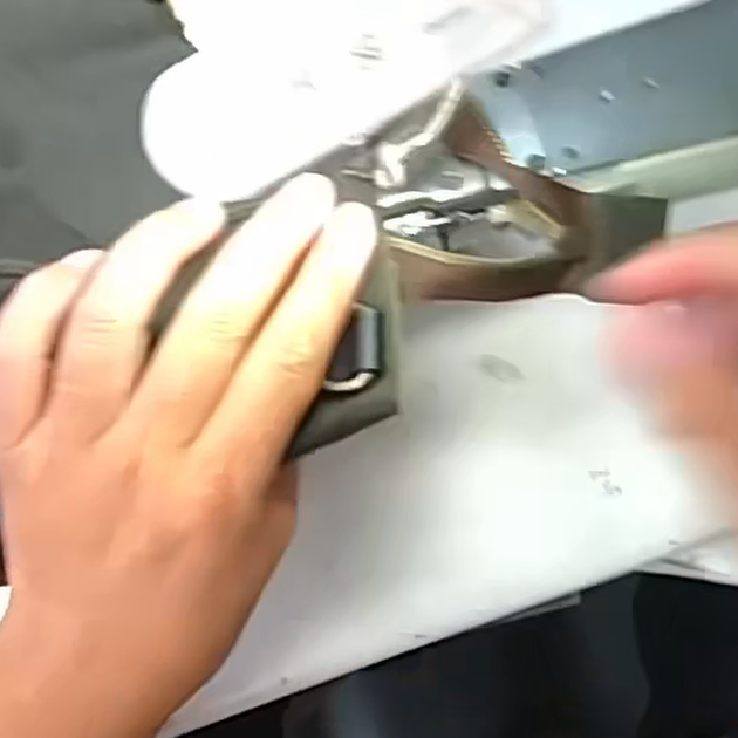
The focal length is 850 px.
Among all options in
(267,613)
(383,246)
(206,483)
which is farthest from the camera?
(267,613)

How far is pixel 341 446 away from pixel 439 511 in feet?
0.178

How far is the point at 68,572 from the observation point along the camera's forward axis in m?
0.247

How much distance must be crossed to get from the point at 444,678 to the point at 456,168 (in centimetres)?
81.4

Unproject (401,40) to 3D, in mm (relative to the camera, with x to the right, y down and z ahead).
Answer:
(6, -59, 154)

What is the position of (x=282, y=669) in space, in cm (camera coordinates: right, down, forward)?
(-3.4, 12.4, 36.2)

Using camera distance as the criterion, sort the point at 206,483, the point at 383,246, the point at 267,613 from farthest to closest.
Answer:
the point at 267,613 → the point at 383,246 → the point at 206,483

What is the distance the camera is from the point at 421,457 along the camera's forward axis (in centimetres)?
39.9

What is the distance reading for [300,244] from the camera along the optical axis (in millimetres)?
254

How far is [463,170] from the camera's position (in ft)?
0.874

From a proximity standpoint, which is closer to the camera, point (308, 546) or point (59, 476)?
point (59, 476)

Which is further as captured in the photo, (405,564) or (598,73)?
(405,564)

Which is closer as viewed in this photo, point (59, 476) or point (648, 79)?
point (59, 476)

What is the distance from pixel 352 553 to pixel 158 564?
0.523 ft

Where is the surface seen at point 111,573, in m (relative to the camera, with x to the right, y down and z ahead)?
(-0.068, 0.055, 0.242)

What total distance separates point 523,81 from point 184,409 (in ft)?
0.492

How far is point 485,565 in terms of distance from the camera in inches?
15.13

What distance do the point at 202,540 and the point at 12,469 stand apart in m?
0.057

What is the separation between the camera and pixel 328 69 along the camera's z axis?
154mm

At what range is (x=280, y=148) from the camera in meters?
0.159

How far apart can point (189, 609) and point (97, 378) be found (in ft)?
0.224

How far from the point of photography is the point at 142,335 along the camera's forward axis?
0.788 ft

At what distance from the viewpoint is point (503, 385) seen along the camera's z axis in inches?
15.56
